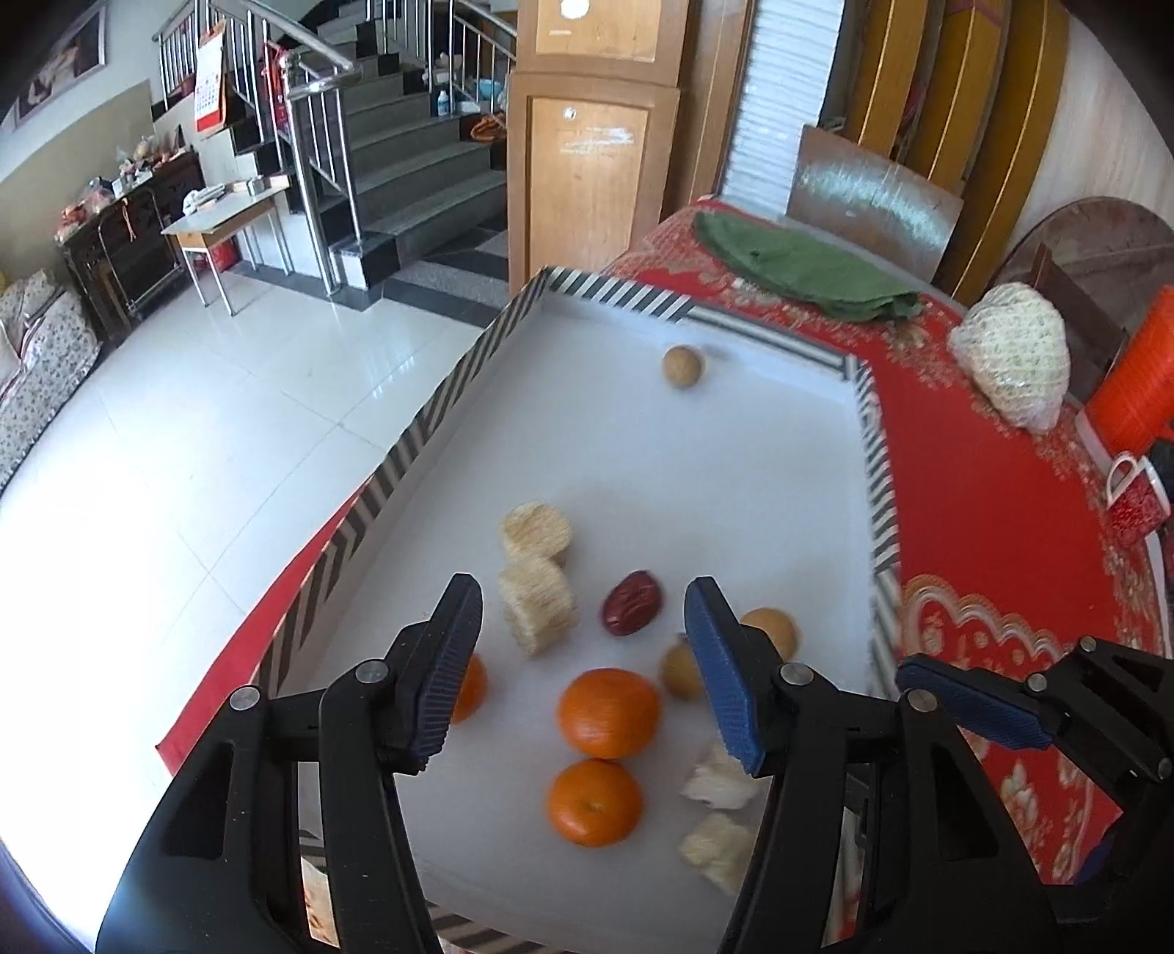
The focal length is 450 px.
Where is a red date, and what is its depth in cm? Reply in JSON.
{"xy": [633, 604], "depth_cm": 16.5}
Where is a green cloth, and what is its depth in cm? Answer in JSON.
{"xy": [789, 263], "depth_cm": 36.8}
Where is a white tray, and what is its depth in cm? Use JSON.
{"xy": [752, 478], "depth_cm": 22.5}
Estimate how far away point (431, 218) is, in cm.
177.5
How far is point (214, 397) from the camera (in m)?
1.27
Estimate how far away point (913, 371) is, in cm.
31.6
